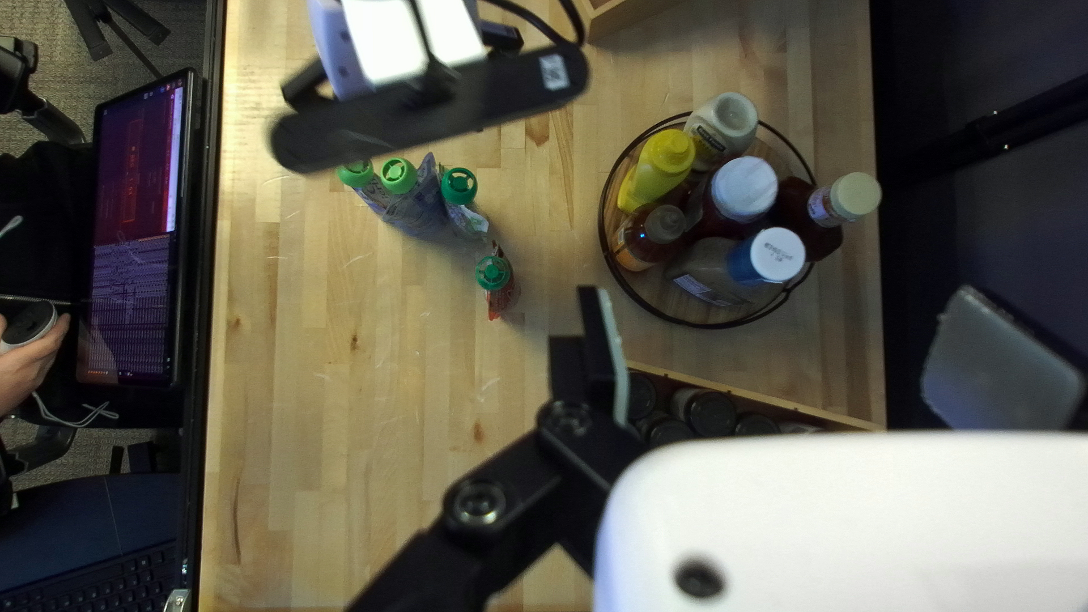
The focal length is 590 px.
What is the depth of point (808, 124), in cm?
69.9
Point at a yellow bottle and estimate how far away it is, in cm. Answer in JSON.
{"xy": [666, 156], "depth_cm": 52.1}
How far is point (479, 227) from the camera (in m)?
0.58
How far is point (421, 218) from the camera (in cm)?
62.8
